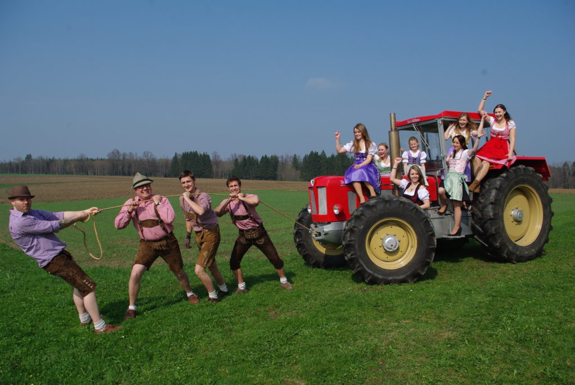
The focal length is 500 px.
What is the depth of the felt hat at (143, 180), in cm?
572.0
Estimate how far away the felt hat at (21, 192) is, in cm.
505.0
